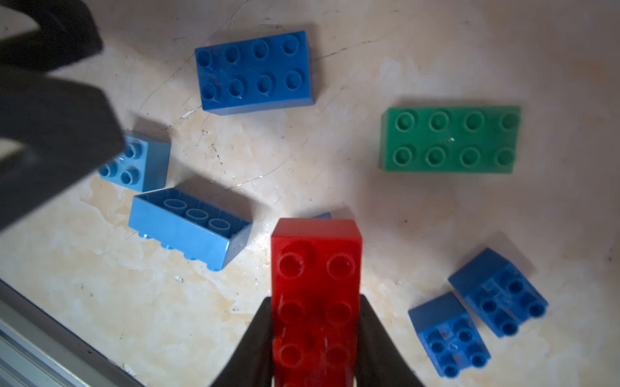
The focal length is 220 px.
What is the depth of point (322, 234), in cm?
7.8
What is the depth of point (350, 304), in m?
0.077
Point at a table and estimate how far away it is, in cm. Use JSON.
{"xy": [335, 167], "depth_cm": 14.2}
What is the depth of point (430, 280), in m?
0.143
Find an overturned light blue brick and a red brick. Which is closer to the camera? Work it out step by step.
Overturned light blue brick: at (188, 227), depth ~ 12.6 cm
Red brick: at (315, 261), depth ~ 7.6 cm
Compare the depths: 7.6 < 12.6
Answer: red brick
